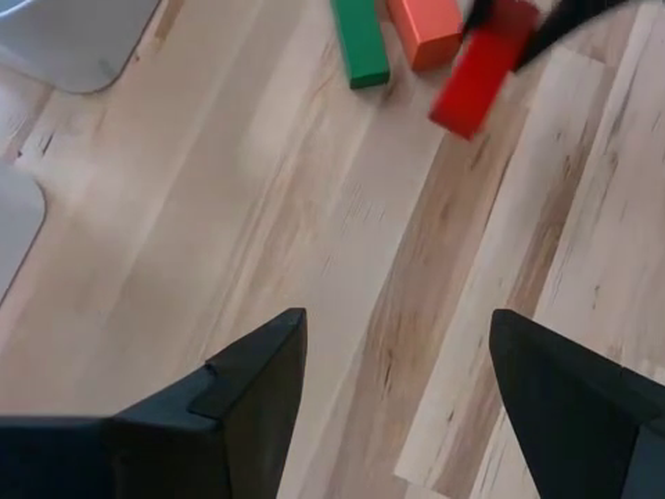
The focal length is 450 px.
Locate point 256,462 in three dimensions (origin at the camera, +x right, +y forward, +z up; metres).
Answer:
(-0.011, 0.069, -0.033)

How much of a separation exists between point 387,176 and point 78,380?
200 mm

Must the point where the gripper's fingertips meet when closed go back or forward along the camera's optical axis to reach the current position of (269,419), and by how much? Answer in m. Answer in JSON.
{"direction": "back", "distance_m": 0.034}

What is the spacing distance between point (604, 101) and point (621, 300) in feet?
0.40

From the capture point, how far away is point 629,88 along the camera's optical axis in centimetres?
26.6

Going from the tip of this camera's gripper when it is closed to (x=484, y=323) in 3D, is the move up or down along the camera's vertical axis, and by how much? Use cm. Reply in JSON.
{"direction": "down", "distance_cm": 2.2}

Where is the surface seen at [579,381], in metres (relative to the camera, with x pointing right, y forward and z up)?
(0.040, 0.069, -0.021)

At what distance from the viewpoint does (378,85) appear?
0.27 metres

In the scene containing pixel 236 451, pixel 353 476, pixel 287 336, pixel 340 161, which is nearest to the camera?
pixel 236 451

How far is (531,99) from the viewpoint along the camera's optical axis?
26.5cm

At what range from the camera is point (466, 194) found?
0.26 meters

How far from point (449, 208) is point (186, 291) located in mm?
154

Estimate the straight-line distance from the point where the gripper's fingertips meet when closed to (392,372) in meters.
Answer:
0.14

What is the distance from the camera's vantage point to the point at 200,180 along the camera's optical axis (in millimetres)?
259

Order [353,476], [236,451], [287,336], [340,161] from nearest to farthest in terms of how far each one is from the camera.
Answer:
[236,451]
[287,336]
[353,476]
[340,161]

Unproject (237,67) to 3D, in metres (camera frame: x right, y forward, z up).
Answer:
(-0.055, 0.269, 0.107)

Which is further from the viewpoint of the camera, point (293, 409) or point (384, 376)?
point (384, 376)

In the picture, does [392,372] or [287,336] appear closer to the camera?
[287,336]

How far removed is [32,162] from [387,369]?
9.10 inches

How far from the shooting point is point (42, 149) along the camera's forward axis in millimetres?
267

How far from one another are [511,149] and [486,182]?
0.086 feet

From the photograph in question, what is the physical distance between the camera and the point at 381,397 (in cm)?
24.1

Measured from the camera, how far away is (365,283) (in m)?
0.25

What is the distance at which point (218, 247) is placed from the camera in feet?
0.83

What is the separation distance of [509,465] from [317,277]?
146 millimetres

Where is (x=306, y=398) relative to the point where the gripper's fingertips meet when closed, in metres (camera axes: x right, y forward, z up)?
(-0.032, 0.133, -0.060)
